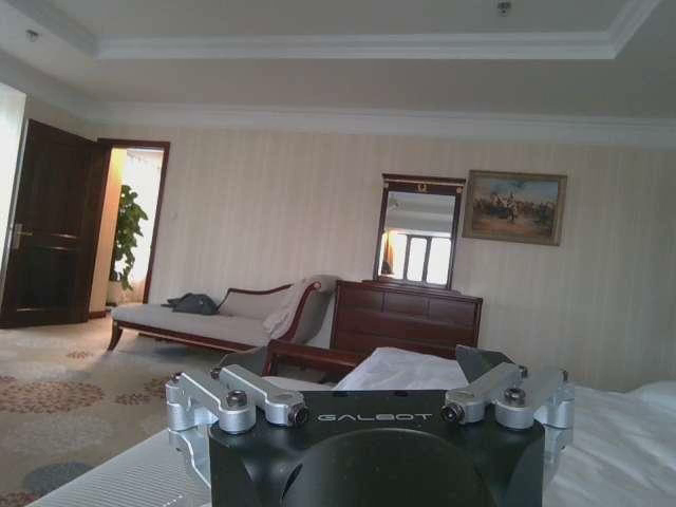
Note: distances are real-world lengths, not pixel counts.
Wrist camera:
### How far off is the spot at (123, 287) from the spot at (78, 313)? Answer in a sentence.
Going straight from the spot at (78, 313) to the spot at (123, 287) covers 0.74 m.

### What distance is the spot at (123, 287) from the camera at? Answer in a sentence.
Relative to the camera, the spot at (123, 287) sits at a depth of 5.03 m.

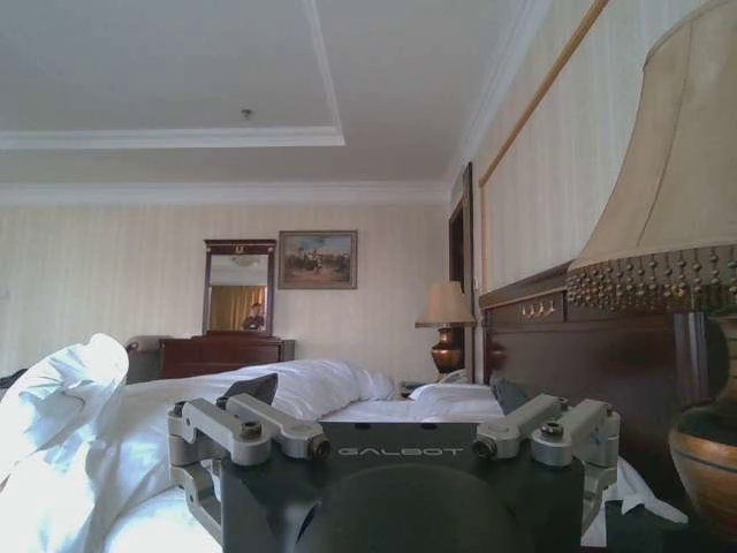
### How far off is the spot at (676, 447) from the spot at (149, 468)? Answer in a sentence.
Going straight from the spot at (149, 468) to the spot at (676, 447) covers 0.99 m.

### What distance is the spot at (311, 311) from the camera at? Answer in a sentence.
Relative to the camera, the spot at (311, 311) sits at a depth of 4.41 m.

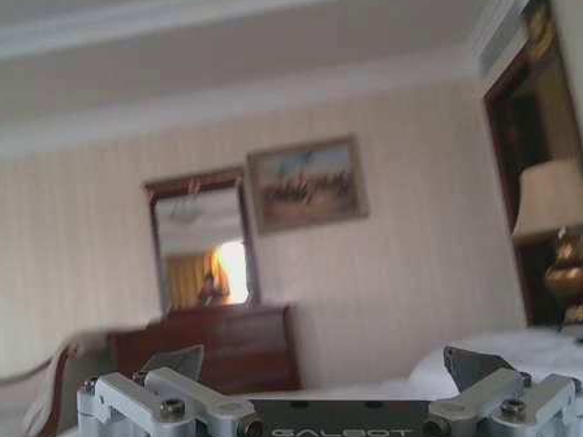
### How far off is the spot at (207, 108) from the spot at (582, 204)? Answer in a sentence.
Going straight from the spot at (582, 204) to the spot at (207, 108) covers 2.50 m.

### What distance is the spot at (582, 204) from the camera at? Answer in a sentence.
Relative to the camera, the spot at (582, 204) sits at a depth of 2.11 m.

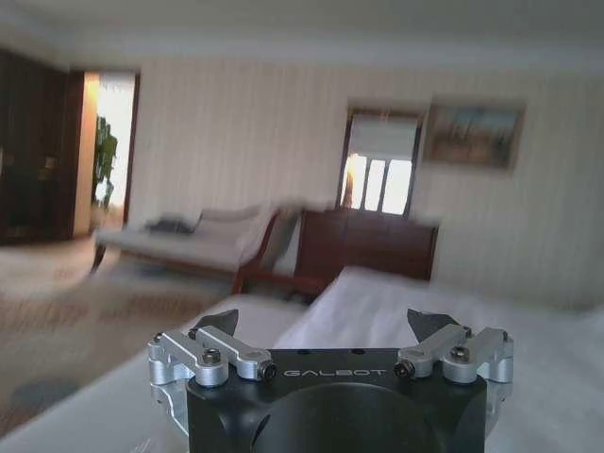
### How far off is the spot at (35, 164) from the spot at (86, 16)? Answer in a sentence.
Going straight from the spot at (86, 16) to the spot at (35, 164) covers 1.59 m.

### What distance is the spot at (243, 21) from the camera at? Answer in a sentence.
Relative to the camera, the spot at (243, 21) sits at a depth of 3.30 m.

